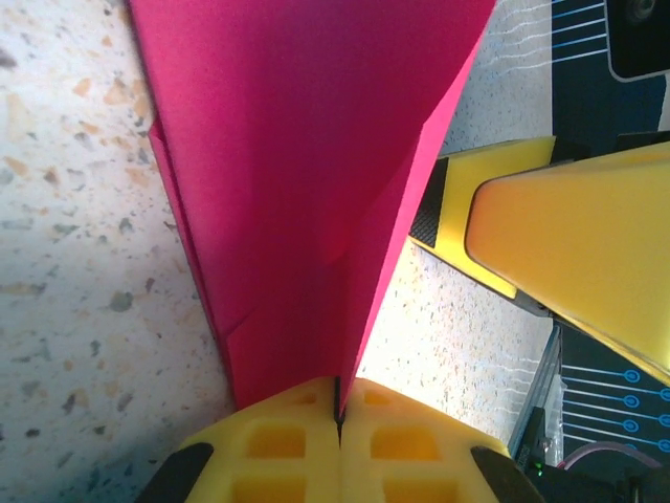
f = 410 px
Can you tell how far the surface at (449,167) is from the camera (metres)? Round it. The range from the camera to the surface at (449,167) is 0.13 m.
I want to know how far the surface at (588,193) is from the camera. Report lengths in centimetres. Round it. Measured from the camera, the surface at (588,193) is 7 cm away.
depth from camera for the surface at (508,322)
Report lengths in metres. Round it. The depth of the surface at (508,322) is 0.30 m.
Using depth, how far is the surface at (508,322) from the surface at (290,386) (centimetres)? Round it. The actual distance between the surface at (508,322) and the surface at (290,386) is close to 25 cm.
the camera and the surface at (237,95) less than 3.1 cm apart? no
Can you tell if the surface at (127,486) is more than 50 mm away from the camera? yes
